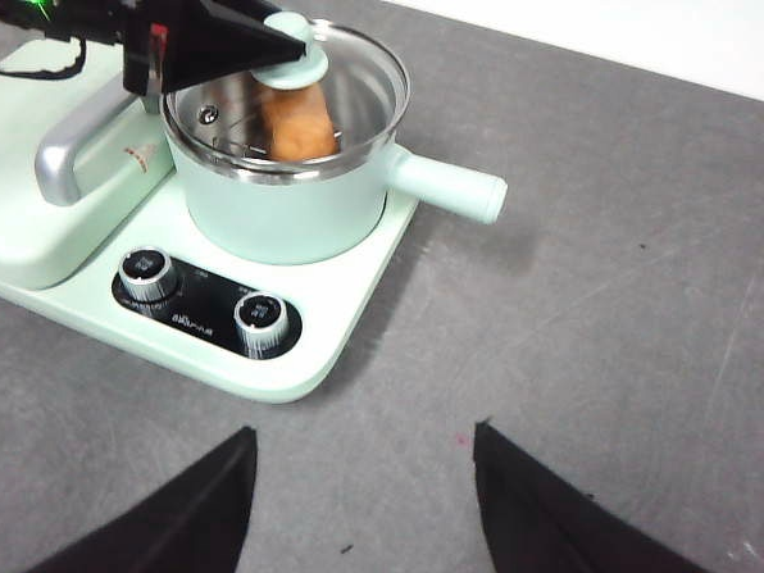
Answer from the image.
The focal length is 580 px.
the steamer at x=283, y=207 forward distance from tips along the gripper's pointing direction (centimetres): 25
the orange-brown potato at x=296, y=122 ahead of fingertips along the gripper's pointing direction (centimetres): 29
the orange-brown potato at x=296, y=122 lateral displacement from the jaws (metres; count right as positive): -0.04
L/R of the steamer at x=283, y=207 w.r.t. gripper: left
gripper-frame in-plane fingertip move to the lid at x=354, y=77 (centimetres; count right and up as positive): [-1, 7]
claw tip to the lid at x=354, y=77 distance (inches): 13
